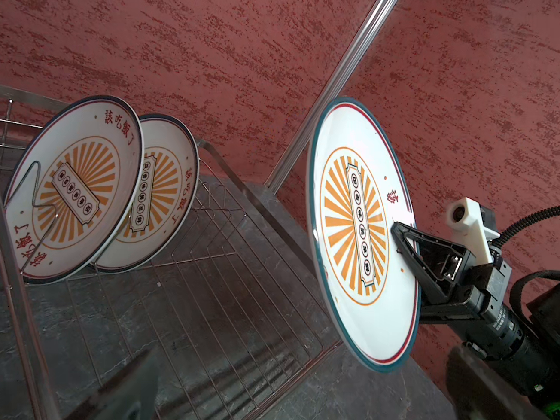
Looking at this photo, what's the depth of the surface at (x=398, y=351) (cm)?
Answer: The surface at (x=398, y=351) sits about 22.1 cm away.
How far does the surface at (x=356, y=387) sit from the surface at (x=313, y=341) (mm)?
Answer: Estimated: 91 mm.
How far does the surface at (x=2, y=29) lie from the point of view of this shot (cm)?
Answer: The camera is 39.0 cm from the surface at (x=2, y=29).
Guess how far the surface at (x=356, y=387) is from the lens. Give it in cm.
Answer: Estimated at 45.1 cm.
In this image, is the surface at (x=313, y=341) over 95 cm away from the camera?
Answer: no
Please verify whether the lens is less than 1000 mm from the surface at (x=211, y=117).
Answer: yes
